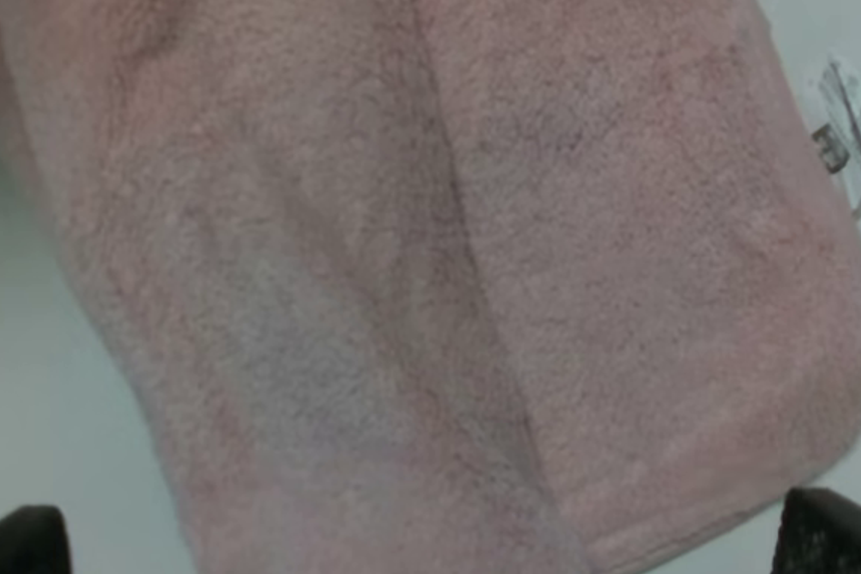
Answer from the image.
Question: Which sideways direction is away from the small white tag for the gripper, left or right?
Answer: left

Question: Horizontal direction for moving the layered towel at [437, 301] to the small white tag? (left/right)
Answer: right

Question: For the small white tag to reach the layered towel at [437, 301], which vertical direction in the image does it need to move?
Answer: down

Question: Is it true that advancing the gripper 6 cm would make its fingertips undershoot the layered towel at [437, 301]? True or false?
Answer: true

